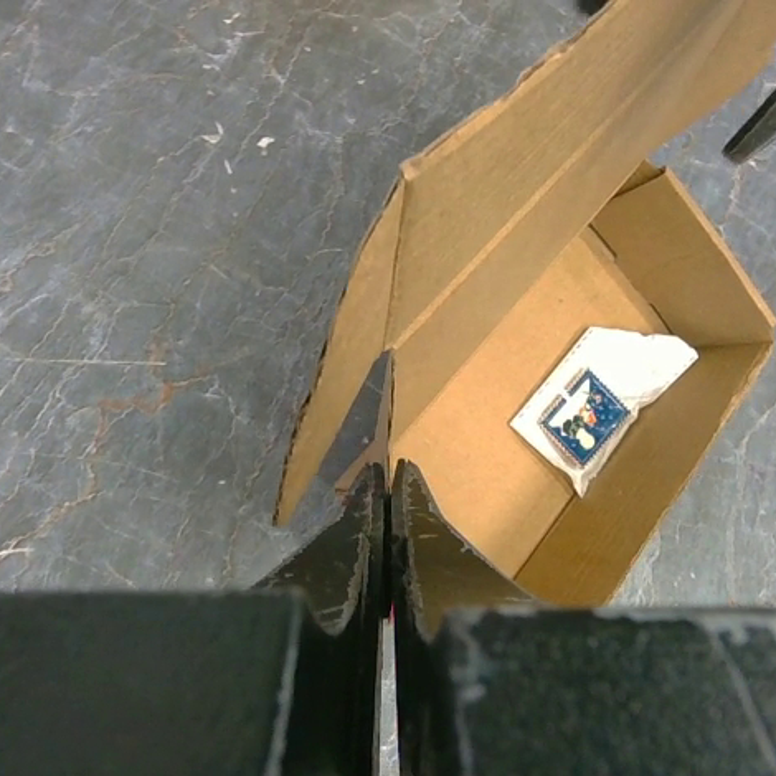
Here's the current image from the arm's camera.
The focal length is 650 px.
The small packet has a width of 4.3 centimeters.
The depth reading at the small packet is 29.3 centimeters.
